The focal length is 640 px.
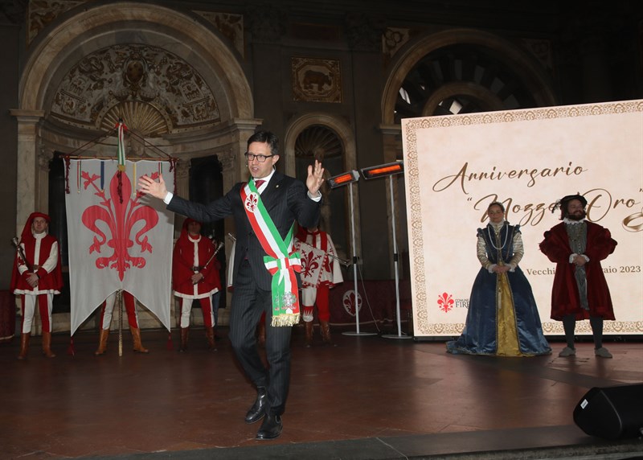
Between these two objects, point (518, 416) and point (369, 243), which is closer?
point (518, 416)

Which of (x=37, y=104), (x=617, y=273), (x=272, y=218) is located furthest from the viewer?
(x=37, y=104)

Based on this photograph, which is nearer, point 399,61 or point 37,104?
point 37,104

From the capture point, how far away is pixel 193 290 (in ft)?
26.2

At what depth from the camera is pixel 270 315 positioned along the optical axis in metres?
3.56

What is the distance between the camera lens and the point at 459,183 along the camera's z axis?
8.02m

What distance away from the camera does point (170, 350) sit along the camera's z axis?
7980 millimetres

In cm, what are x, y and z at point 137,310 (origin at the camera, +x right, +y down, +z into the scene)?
(-337, 147, 1183)

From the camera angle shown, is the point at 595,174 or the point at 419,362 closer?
the point at 419,362

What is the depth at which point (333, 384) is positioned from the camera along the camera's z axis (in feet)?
16.6

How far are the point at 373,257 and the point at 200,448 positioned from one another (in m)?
9.08

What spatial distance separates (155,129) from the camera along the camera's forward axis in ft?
40.7

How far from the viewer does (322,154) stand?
12.7m

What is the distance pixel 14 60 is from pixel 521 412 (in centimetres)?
978

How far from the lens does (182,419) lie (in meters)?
3.89

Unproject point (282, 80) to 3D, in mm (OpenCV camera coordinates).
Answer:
(-726, -2775, 12000)

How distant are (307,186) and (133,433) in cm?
166

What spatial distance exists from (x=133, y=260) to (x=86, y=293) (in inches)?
25.3

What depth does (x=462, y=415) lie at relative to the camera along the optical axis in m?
3.78

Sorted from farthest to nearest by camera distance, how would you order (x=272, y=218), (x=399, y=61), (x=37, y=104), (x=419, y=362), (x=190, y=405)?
1. (x=399, y=61)
2. (x=37, y=104)
3. (x=419, y=362)
4. (x=190, y=405)
5. (x=272, y=218)

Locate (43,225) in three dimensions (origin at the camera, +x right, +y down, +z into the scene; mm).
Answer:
(-3334, -53, 7719)

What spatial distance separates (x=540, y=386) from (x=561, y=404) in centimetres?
71

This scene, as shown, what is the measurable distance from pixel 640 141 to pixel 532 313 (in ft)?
8.62
